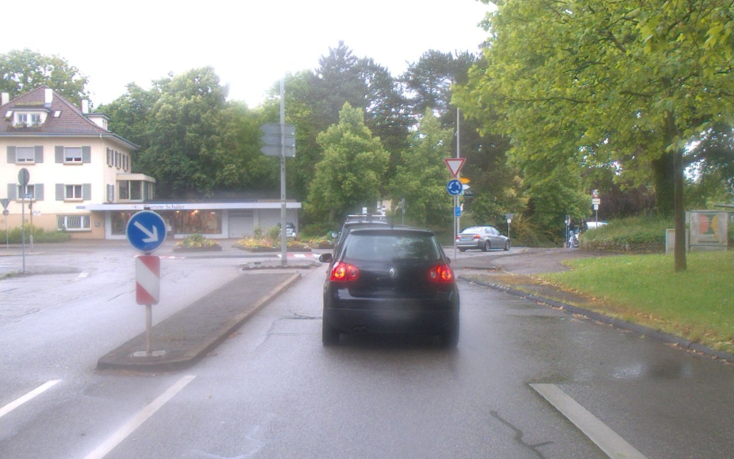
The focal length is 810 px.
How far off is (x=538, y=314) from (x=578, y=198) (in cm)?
6598

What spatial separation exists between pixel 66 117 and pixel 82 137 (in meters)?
4.67

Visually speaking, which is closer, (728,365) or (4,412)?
(4,412)

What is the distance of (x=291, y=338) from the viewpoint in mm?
10848

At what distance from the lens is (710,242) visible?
88.8 feet

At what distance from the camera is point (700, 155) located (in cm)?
3839

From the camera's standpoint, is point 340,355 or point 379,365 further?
point 340,355

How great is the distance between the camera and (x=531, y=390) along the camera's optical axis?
7672mm

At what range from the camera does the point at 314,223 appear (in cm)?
7521

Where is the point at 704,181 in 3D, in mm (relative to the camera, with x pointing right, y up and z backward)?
(17705, 2372, -42355)

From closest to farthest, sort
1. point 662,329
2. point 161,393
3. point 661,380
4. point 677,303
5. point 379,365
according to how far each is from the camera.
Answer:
point 161,393 < point 661,380 < point 379,365 < point 662,329 < point 677,303

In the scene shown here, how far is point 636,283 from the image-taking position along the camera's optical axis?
1659 centimetres

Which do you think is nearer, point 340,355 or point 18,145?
point 340,355

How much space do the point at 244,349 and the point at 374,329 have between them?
5.17ft

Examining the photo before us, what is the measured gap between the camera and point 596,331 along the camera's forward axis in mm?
12046

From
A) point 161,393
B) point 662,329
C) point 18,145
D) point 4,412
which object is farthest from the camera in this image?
point 18,145

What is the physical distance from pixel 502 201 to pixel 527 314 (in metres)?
61.0

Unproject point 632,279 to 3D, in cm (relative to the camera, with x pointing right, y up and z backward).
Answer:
(577, -103, -1758)

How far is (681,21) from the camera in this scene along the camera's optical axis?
8.91 m

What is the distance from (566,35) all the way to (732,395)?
1175cm

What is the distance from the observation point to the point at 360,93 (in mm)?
75414

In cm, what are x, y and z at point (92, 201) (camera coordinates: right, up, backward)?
(-2455, 238, -7231)

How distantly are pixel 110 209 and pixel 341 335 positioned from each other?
6493cm
